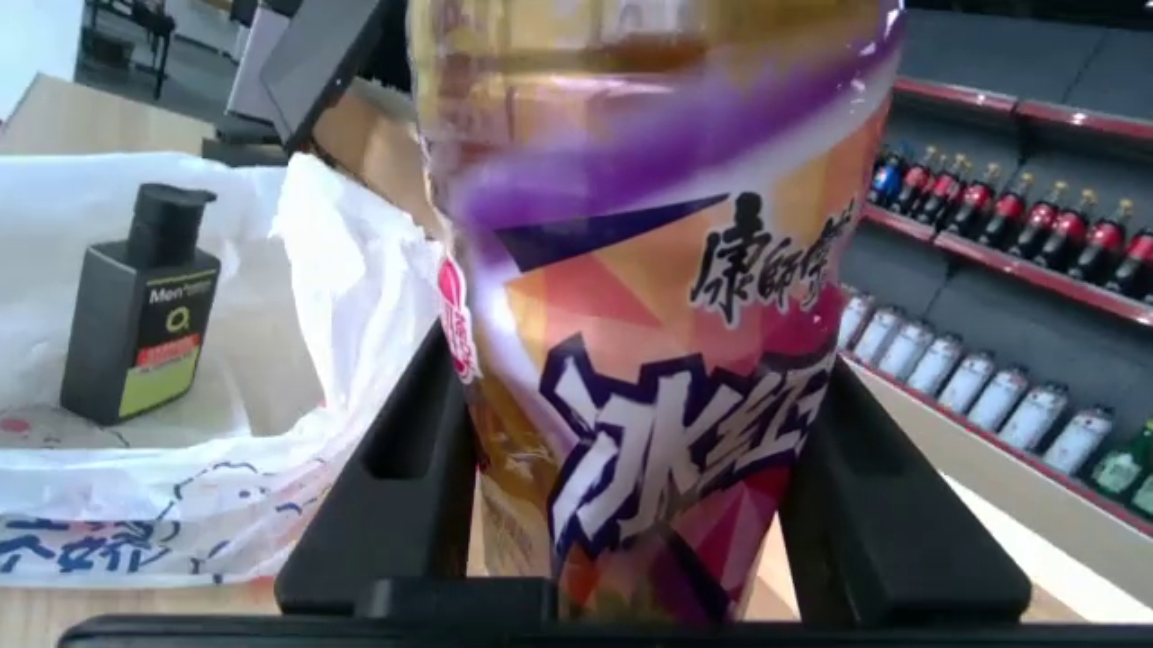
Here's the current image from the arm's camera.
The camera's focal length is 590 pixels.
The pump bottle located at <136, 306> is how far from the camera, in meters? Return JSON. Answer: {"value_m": 0.303}
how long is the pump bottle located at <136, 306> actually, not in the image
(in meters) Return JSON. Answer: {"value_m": 0.134}
